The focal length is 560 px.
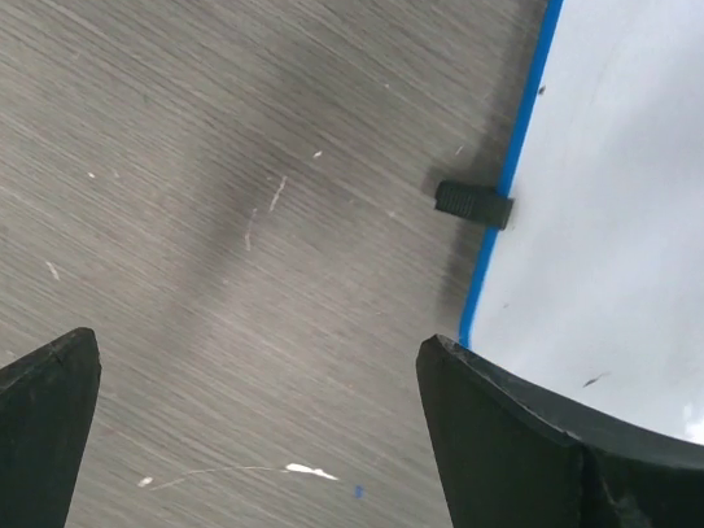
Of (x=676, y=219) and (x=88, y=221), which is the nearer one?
(x=88, y=221)

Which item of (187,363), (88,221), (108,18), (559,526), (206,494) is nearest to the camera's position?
(559,526)

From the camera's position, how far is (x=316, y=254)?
10.43 inches

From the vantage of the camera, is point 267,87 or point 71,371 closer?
point 71,371

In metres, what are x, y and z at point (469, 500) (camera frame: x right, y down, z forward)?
(0.023, 0.048, 0.116)

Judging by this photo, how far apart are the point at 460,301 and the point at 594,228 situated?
68mm

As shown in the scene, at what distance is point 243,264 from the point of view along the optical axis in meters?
0.262

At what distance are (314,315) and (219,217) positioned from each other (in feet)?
0.216

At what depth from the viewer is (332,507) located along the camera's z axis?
0.999 feet

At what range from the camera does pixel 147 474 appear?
0.286 metres

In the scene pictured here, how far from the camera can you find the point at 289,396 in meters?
0.283

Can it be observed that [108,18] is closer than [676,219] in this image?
Yes

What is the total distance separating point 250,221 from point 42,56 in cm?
11.5

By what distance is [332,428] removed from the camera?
0.955 feet

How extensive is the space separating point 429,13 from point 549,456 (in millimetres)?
206

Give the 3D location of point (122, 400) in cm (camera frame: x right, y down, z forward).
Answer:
(-11.8, 7.0, 27.3)

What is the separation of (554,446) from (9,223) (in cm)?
25.0

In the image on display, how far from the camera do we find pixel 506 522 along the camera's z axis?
0.100m

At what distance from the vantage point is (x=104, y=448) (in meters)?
0.279

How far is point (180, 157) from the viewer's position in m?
0.245

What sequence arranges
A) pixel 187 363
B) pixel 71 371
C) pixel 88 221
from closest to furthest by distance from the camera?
pixel 71 371, pixel 88 221, pixel 187 363

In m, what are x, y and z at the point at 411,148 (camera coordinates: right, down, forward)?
(0.025, -0.051, 0.257)

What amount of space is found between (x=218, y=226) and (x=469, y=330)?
0.131m
